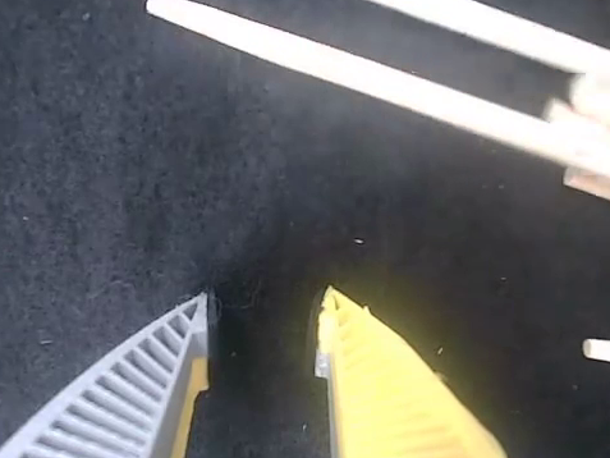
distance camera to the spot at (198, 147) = 9.6 cm.
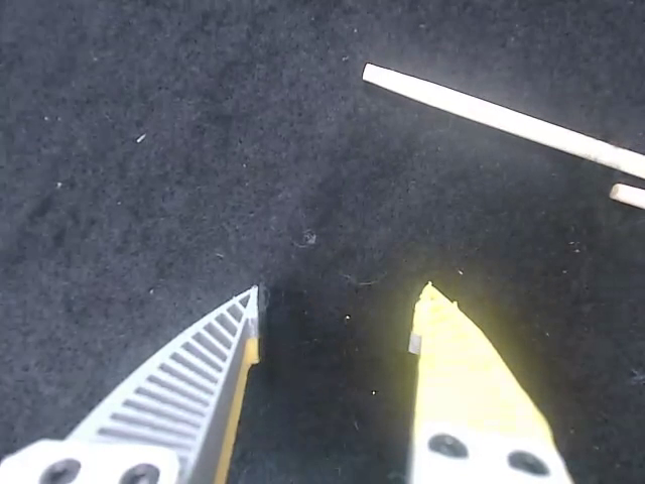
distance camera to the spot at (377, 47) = 11.1 cm.
